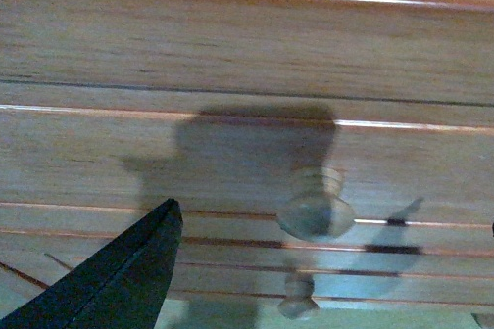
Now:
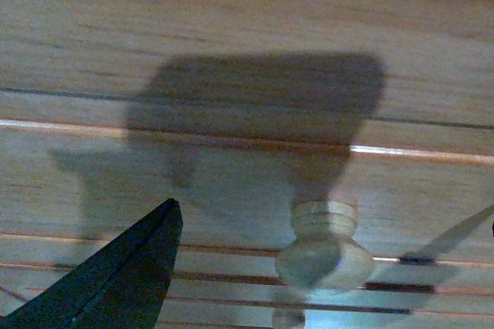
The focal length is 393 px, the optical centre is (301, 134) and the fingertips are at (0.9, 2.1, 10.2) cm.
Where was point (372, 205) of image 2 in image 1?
[355, 170]
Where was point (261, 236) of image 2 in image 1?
[269, 201]
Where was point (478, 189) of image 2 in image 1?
[436, 153]
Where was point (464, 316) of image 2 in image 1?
[456, 279]
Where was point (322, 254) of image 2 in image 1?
[312, 205]
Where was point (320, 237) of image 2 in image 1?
[310, 194]
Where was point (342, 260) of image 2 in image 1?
[328, 211]
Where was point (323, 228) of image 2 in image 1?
[314, 188]
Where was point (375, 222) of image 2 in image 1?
[360, 186]
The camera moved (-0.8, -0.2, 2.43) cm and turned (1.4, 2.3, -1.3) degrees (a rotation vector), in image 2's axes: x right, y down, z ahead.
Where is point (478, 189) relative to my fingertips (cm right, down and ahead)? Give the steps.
In image 1: (436, 153)
Lens distortion: small
Corrected for the turn = (436, 153) rotated by (-1.4, -2.3, 1.3) degrees = (418, 165)
Parallax in x = 418 - 478 = -60 px
Pixels from centre = 418 - 301 = 117 px
Depth = (focal length × move right - pixels from centre × move ahead) / parallax = (393 × (-0.8) - 117 × 2.43) / (-60) = (-314.4 - 284.31) / (-60) = -598.71 / (-60) = 10.0 cm
Right of the camera = (x - centre x) × depth / focal length = (478 - 301) × 10.0 / 393 = 4.5 cm
Down from the camera = (y - centre y) × depth / focal length = (189 - 134) × 10.0 / 393 = 1.4 cm
From the fingertips = (right, down, depth) - fingertips = (4.5, 1.4, 10.0) - (0.9, 2.1, 10.2) = (3.6, -0.7, -0.2) cm
Would closing now pinch that exact spot? maybe
